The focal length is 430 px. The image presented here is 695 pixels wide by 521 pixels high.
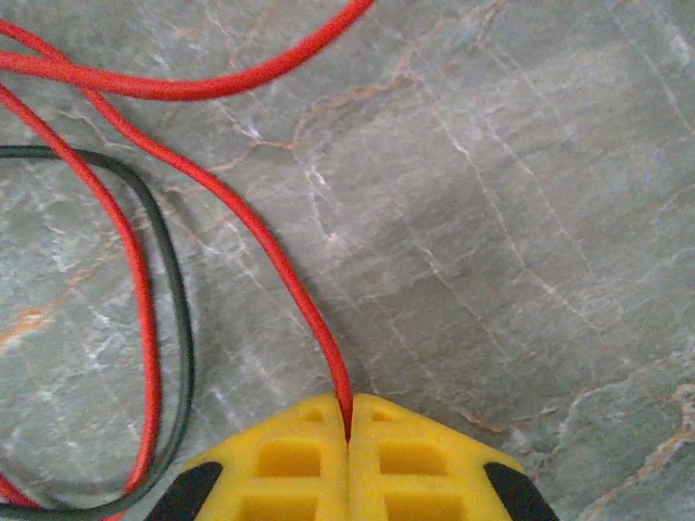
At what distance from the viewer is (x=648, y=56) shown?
8.3 cm

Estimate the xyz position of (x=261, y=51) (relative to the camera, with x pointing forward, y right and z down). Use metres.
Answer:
(0.098, -0.021, -0.048)

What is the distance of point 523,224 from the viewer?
0.089 meters

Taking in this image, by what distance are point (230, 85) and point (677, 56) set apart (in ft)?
0.303

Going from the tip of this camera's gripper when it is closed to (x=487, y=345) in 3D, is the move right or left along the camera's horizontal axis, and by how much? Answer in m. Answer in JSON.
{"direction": "right", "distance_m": 0.029}

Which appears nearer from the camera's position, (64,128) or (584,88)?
(584,88)

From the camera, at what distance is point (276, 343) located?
0.330ft

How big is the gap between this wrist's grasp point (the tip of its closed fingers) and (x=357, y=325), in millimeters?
20

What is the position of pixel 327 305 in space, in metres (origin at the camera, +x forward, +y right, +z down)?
(0.098, -0.006, 0.011)

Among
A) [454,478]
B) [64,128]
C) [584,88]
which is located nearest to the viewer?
[454,478]

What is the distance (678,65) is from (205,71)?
0.329 feet

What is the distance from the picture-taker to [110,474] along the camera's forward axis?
0.111 m

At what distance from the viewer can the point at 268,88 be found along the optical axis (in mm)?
98

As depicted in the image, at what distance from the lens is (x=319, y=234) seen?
0.097 meters

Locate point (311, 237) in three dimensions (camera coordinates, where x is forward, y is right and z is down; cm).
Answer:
(9.8, -0.9, -0.5)

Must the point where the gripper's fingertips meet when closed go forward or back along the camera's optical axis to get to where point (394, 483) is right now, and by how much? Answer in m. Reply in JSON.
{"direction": "back", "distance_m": 0.035}

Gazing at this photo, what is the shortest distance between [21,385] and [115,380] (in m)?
0.030

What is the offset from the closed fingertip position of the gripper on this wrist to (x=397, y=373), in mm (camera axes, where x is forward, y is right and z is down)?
(2, 10, -9)

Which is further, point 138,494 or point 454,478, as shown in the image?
point 138,494

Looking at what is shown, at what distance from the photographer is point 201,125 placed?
0.333ft

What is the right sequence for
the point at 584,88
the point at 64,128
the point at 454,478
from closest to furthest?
1. the point at 454,478
2. the point at 584,88
3. the point at 64,128

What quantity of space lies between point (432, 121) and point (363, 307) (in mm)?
44

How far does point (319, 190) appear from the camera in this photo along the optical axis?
97 mm

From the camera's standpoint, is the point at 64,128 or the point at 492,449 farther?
the point at 64,128

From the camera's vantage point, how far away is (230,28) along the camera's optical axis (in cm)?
9.9

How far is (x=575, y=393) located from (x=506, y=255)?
3.2cm
